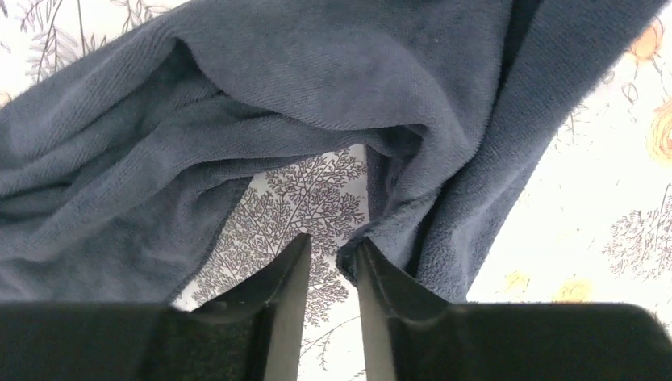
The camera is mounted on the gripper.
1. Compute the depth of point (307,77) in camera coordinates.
0.135 metres
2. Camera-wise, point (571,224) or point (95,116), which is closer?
point (95,116)
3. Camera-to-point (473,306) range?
0.034 metres
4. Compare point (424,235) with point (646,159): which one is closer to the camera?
point (424,235)
